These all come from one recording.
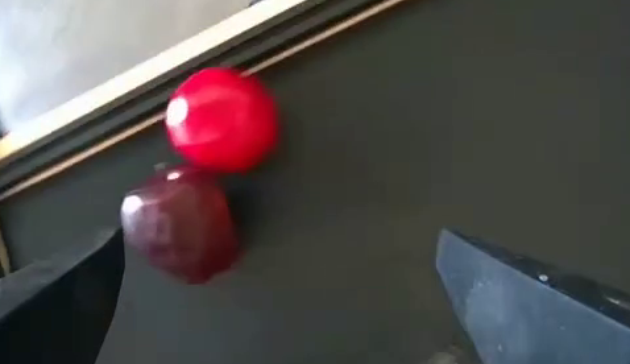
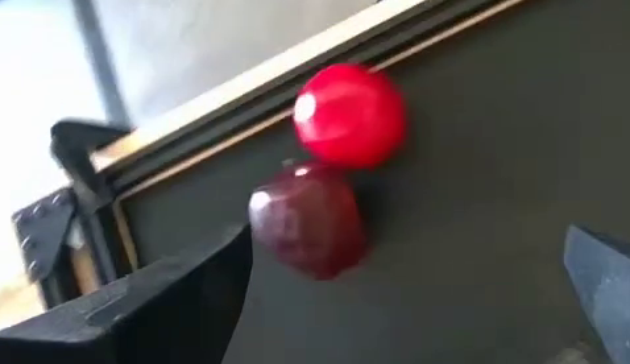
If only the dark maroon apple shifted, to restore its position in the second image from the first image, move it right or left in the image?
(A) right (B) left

(A) right

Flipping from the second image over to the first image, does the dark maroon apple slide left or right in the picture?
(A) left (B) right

(A) left

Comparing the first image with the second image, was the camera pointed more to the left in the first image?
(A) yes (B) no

(B) no

